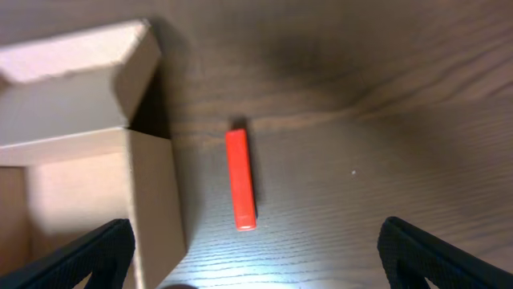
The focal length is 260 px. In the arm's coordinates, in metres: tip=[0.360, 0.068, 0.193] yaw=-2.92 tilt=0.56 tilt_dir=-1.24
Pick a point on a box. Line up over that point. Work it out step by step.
Box: pixel (88, 169)
Spot straight below the gripper: (267, 197)
Error right in the image ~ -0.214 m
Error up in the image ~ 0.030 m
Image right, in the arm's axes = (cos(yaw), sin(yaw)) = (cos(-2.92), sin(-2.92)) = (-0.976, -0.220)
Image up, in the arm's axes = (-sin(yaw), cos(yaw)) = (0.220, -0.976)
Move = error right * image right + error up * image up = -0.214 * (-0.976, -0.220) + 0.030 * (0.220, -0.976) = (0.215, 0.018) m
Target = tip + move = (0.360, 0.068) + (0.215, 0.018) = (0.575, 0.086) m
Length of the move = sqrt(0.215**2 + 0.018**2) = 0.216 m
Lined up before moving (within 0.02 m)? 0.216 >= 0.02, so no
